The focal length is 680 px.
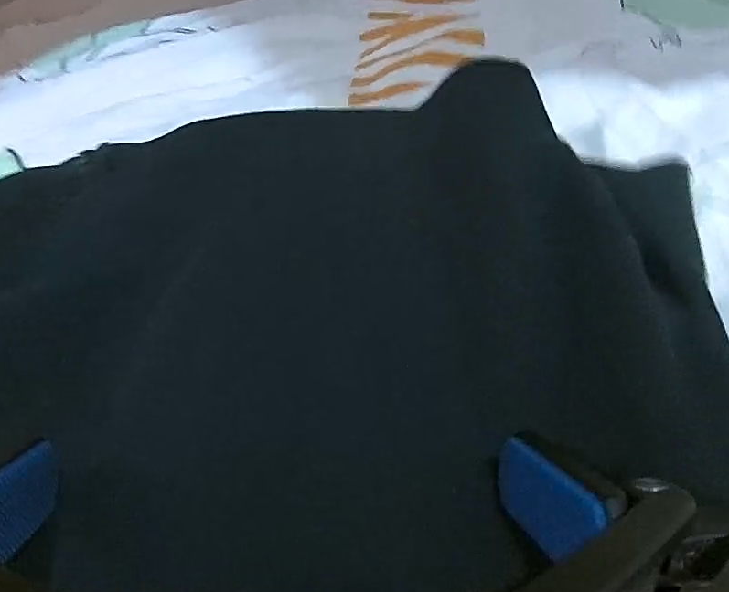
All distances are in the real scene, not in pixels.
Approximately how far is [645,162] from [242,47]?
1.350 ft

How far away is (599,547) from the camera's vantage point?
7.6cm

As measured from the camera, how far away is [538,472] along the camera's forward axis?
0.114 m

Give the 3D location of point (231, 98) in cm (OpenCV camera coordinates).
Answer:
(-9.6, -14.6, 48.1)

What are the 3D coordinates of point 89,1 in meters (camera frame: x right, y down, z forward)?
(-0.460, -0.509, 1.019)

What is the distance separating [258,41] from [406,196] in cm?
41.8

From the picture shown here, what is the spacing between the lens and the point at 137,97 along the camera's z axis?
1.743 ft

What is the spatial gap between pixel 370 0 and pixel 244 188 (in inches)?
18.05

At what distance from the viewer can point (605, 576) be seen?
70 millimetres

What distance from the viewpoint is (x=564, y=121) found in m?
0.299

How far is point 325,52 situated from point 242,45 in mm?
102

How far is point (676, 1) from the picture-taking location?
1.369 feet

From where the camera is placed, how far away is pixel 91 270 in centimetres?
21.2

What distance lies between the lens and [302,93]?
0.447 meters

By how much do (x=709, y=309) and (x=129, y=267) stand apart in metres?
0.175

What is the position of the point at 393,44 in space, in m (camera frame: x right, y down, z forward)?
(0.024, -0.184, 0.477)

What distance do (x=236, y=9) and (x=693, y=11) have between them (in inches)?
19.49

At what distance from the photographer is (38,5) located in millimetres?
1058
